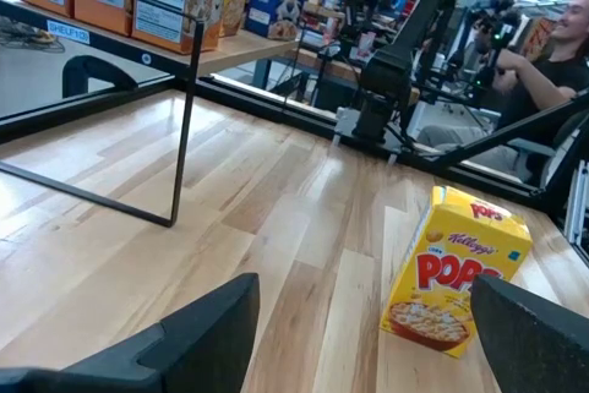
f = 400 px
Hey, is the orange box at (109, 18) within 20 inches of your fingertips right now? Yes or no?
Yes

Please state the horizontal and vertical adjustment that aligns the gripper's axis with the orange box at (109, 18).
7.2 inches to the left and 4.0 inches up

